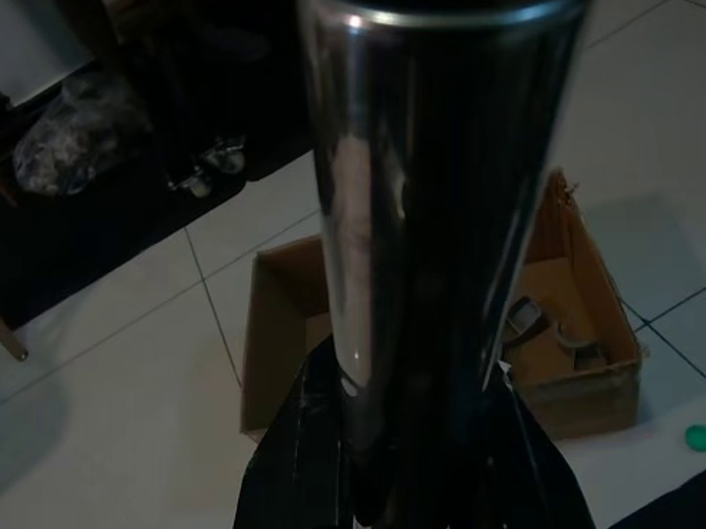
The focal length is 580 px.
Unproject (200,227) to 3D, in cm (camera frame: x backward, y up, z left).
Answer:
(-109.1, 7.0, 29.3)

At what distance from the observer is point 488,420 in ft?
0.229

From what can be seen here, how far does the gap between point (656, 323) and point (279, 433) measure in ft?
2.323

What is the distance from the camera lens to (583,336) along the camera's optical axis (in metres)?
0.678

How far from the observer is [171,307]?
0.975 metres

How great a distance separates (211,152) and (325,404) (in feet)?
3.545

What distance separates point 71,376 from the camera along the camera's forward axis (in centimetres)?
94.9

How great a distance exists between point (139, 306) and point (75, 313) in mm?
149

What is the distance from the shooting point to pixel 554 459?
0.066 m

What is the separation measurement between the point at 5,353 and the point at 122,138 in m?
0.531

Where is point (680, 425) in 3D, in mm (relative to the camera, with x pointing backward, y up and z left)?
(-595, -171, -349)

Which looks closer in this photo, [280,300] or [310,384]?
[310,384]

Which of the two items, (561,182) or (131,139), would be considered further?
(131,139)

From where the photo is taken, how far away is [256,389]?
0.640 metres

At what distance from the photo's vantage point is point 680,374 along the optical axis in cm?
62.6

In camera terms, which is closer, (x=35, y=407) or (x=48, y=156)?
(x=35, y=407)

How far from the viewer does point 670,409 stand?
608 millimetres

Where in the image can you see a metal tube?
[424, 194]
